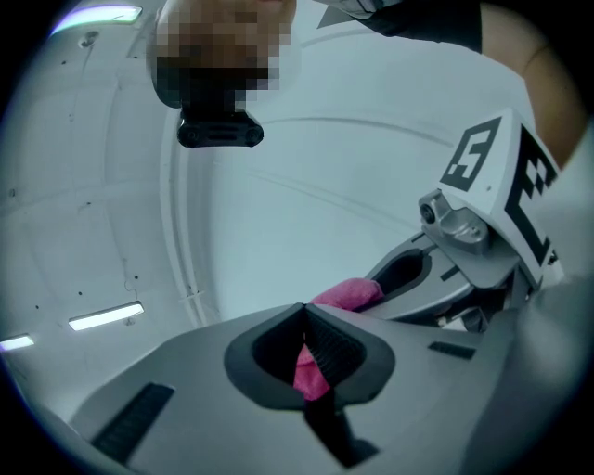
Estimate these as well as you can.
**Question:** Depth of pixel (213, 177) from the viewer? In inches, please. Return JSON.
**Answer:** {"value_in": 47.2}

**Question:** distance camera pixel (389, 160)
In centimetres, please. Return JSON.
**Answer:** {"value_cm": 35.5}

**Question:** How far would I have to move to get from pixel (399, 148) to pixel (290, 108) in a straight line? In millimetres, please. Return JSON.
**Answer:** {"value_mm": 511}

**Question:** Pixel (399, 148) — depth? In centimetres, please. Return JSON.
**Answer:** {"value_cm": 32.5}

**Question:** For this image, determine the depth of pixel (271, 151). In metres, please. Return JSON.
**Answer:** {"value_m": 0.650}

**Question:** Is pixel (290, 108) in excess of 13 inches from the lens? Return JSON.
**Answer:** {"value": true}

